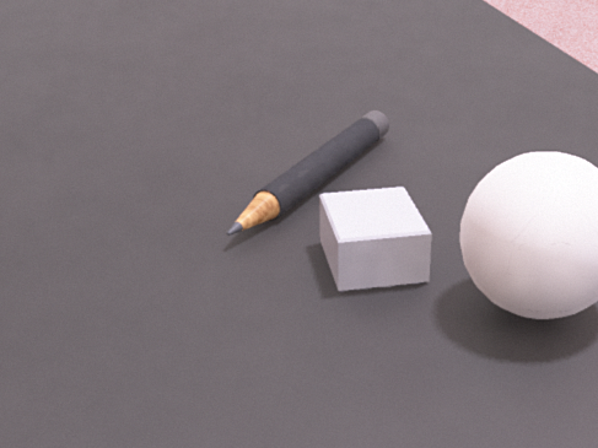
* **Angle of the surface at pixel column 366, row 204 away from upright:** 90 deg
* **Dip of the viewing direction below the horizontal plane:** 27 deg
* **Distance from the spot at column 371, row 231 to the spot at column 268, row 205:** 0.047 meters
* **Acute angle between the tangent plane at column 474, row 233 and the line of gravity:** 13 deg
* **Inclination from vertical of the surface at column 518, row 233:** 27 deg
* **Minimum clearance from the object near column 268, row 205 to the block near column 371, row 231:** 0.018 meters
